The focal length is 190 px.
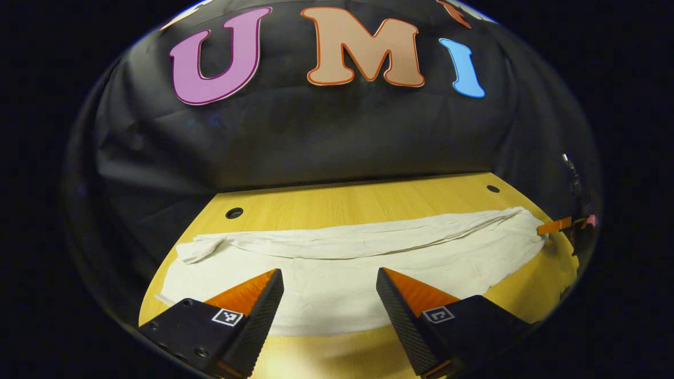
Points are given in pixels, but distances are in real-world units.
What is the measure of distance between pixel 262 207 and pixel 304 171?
0.167 m

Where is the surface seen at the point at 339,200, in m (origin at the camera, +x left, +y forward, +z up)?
(-0.005, 0.479, -0.032)

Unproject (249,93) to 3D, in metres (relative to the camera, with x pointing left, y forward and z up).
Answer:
(0.206, 0.344, 0.263)

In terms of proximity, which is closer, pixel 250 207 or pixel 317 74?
pixel 317 74

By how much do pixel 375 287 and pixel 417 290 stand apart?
0.159 metres

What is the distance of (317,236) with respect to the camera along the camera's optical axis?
0.349 meters

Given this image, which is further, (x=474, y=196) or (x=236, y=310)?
(x=474, y=196)

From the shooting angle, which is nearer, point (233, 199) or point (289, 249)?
point (289, 249)

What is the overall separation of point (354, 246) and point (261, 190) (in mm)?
386

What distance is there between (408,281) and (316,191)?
1.421 feet

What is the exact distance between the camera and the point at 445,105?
1.306 ft

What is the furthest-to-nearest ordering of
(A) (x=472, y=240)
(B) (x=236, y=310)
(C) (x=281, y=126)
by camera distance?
(C) (x=281, y=126) → (A) (x=472, y=240) → (B) (x=236, y=310)

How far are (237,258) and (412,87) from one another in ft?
1.969

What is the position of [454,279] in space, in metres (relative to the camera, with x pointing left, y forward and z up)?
(-0.196, 0.222, -0.167)

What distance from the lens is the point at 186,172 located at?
0.456 m

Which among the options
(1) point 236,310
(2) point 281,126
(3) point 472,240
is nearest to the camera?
(1) point 236,310

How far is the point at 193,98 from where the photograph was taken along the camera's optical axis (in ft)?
0.998

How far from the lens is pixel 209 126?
37.7 cm

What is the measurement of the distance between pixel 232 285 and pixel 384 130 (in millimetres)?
522

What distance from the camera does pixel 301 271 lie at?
0.272 meters

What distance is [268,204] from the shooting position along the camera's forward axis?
0.479 meters

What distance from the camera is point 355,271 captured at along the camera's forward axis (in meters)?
0.266

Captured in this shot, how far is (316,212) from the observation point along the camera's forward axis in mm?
439
